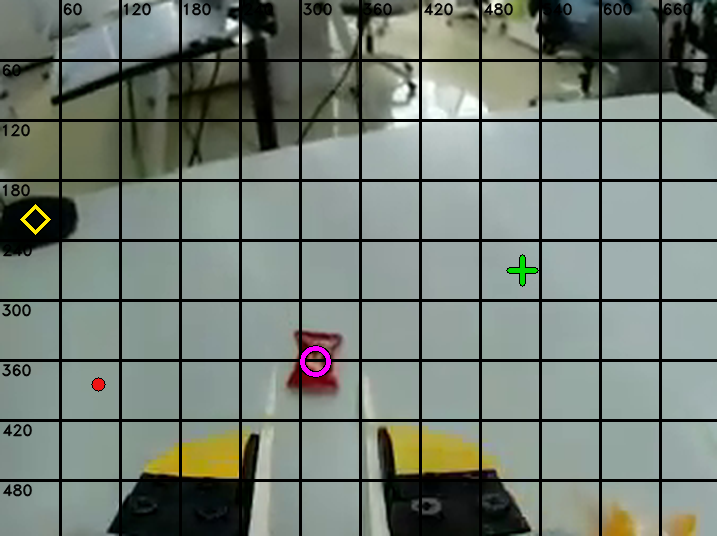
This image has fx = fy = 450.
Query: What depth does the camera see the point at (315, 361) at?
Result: ~11.0 inches
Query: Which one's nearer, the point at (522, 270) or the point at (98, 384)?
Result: the point at (98, 384)
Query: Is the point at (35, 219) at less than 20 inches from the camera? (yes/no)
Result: yes
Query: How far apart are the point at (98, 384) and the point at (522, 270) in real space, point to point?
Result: ~13.2 inches
